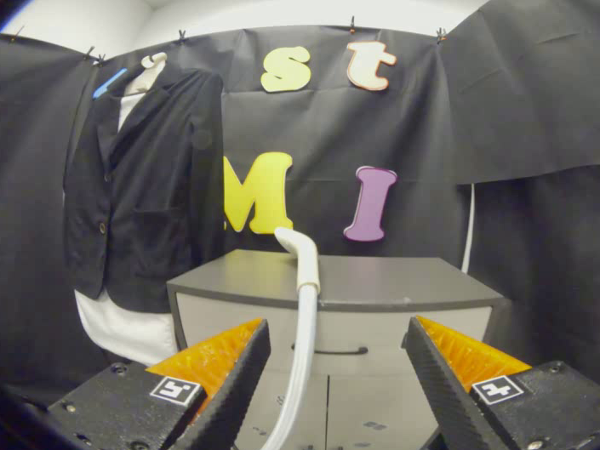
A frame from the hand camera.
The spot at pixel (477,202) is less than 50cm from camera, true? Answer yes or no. No.
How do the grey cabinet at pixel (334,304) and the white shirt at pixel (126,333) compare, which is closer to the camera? grey cabinet
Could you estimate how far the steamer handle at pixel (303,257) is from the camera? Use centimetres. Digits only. 45.3
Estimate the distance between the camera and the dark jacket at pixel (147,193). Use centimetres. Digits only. 49.3
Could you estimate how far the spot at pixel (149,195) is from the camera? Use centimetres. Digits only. 49.2
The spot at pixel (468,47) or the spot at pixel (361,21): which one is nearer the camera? spot at pixel (468,47)
